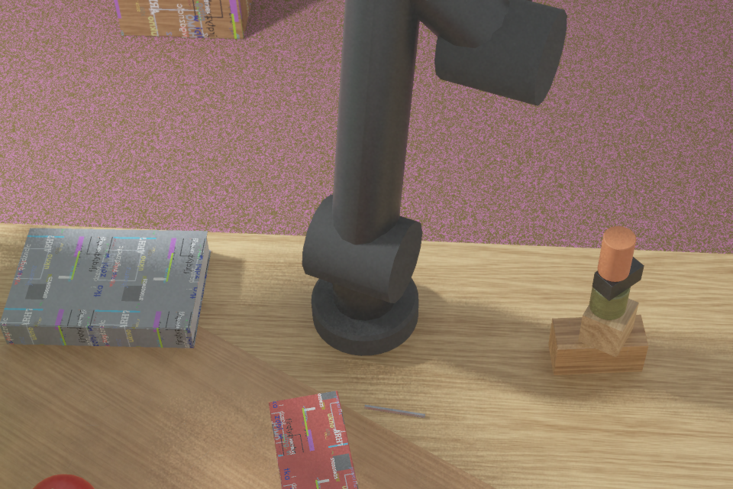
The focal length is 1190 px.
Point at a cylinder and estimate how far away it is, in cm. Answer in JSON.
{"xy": [616, 254], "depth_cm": 115.9}
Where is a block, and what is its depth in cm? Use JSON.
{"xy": [608, 330], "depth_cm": 123.4}
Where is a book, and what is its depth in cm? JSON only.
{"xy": [108, 288], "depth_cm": 135.4}
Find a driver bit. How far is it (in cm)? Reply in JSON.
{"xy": [395, 411], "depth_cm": 127.1}
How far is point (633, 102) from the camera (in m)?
2.721
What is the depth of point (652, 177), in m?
2.560
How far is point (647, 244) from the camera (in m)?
2.432
